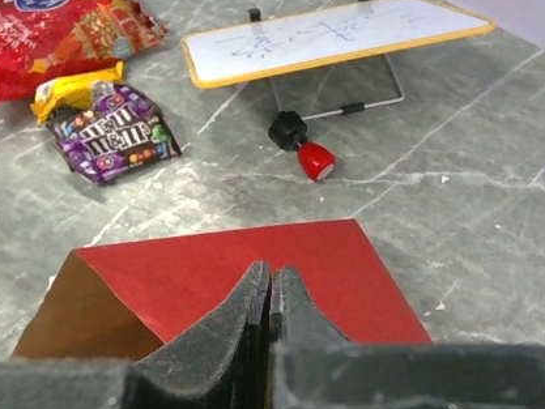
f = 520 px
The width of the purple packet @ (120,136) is 11.0 cm.
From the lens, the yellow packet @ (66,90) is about 55.3 cm away.
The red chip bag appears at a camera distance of 56.1 cm.
